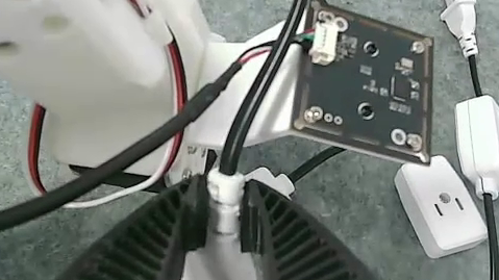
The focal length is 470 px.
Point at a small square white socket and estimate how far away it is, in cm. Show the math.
Pixel: (440, 220)
Opposite edges: (410, 220), (467, 191)
Apparent span = sqrt((467 - 410)^2 + (220 - 191)^2) = 64 px
True span: about 3.4 cm
Distance from the camera = focal length * true span / apparent span = 470 * 3.4 / 64 = 25.0 cm
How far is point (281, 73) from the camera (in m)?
0.137
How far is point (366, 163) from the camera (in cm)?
27.5
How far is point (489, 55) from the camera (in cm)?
31.7
